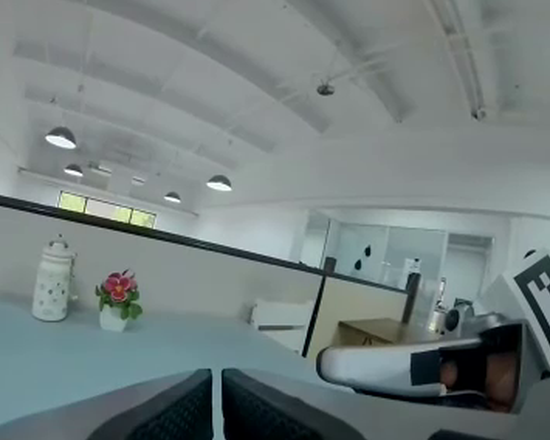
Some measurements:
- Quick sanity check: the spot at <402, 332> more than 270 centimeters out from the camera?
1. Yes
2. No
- 2
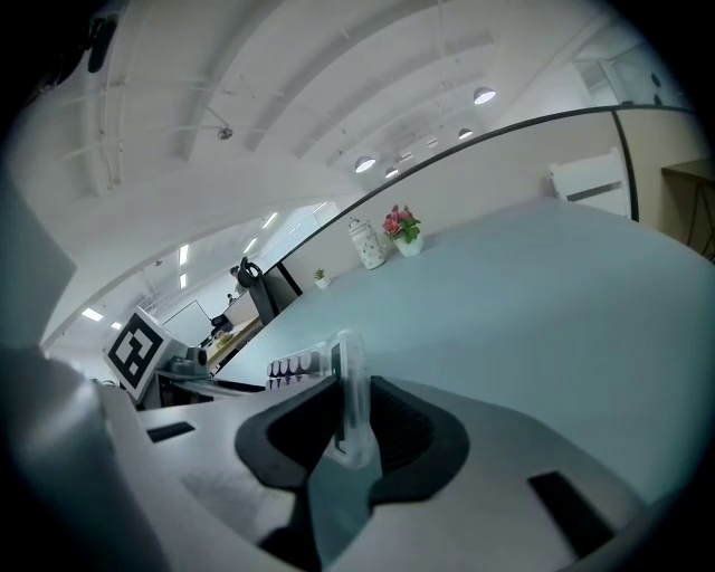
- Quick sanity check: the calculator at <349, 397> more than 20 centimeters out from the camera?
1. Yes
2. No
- 2
